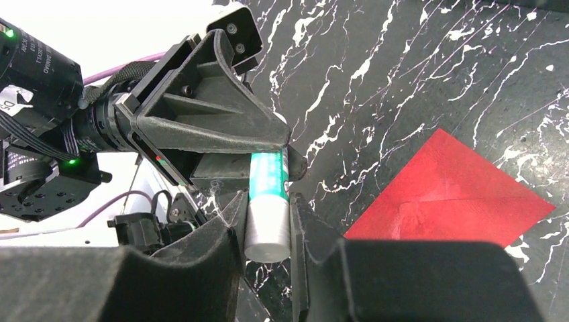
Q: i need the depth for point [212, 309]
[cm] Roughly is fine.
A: approx. 6cm
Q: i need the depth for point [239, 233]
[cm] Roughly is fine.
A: approx. 10cm
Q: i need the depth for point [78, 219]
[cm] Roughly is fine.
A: approx. 71cm
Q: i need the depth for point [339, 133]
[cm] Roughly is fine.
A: approx. 36cm
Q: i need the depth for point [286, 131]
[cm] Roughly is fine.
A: approx. 14cm
